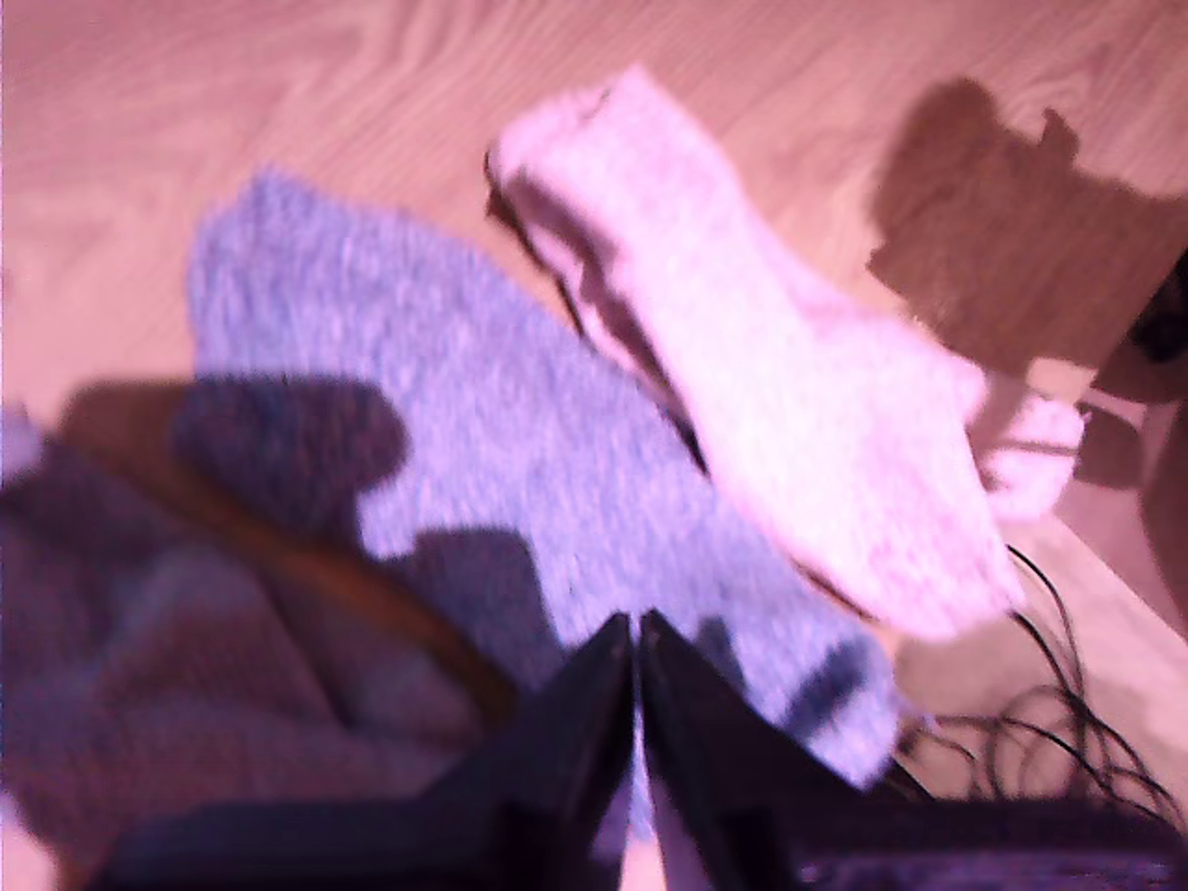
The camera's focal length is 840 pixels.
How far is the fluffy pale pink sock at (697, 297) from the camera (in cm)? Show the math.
Physical size ≈ 21.1 cm
Edge pixels: (500, 137), (1002, 544)
Size in the image = √((1002 − 500)² + (544 − 137)²) = 646 px
Depth = focal length × physical size ÷ size in the image = 840 × 21.1 ÷ 646 = 27.4 cm
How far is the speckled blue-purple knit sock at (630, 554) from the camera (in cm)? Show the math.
Physical size ≈ 21.9 cm
Edge pixels: (193, 264), (895, 730)
Size in the image = √((895 − 193)² + (730 − 264)²) = 843 px
Depth = focal length × physical size ÷ size in the image = 840 × 21.9 ÷ 843 = 21.8 cm
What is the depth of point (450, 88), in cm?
29.7
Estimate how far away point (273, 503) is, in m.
0.228
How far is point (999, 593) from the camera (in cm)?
26.9
